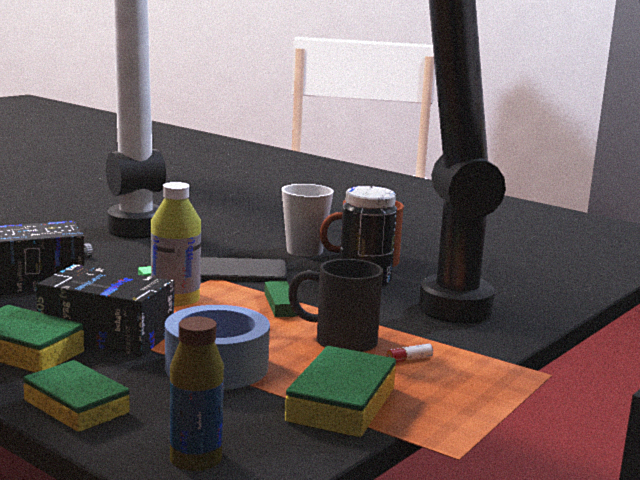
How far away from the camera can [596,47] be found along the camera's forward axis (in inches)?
150.09

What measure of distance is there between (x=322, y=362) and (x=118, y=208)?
598 mm

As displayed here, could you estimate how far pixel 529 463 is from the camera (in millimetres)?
2150

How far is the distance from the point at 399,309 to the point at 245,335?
284 millimetres

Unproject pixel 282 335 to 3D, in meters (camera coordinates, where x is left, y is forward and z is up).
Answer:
(0.042, 1.051, -0.106)

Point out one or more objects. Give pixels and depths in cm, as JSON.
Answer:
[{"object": "mug", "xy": [344, 303], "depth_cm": 99.9}, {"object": "jar", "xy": [369, 227], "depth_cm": 119.0}]

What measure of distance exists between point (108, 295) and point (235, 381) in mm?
168

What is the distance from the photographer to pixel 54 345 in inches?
36.94

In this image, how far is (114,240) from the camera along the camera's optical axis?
4.470 ft

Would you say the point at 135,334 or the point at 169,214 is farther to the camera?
the point at 169,214

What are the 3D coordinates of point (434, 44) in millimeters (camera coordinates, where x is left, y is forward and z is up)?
(-127, 1051, 218)

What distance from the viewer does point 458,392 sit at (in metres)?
0.934

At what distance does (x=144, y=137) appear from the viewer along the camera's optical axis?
1357 millimetres

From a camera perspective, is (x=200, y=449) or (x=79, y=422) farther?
(x=79, y=422)

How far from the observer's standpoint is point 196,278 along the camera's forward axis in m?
1.129

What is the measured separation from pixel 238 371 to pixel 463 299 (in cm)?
31.6

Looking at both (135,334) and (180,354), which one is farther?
(135,334)

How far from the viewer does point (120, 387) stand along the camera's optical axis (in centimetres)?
85.5
